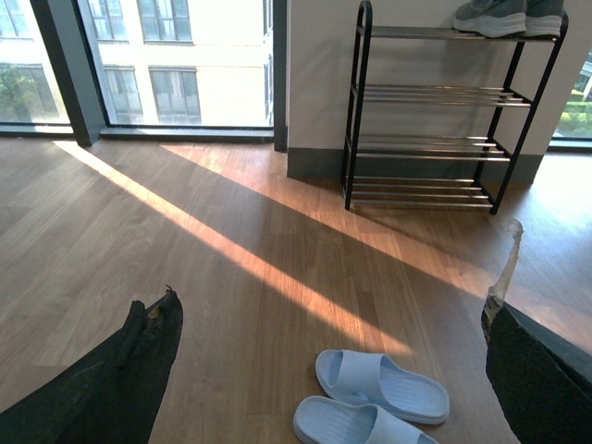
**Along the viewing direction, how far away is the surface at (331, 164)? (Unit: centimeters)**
About 127.3 cm.

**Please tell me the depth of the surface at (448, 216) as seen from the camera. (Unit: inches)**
About 42.0 in.

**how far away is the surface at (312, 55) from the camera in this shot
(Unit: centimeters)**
About 107.5 cm.

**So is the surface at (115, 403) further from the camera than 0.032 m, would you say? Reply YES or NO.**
YES.

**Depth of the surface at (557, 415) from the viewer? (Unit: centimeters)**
About 7.3 cm.

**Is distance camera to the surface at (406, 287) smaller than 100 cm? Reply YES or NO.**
YES.

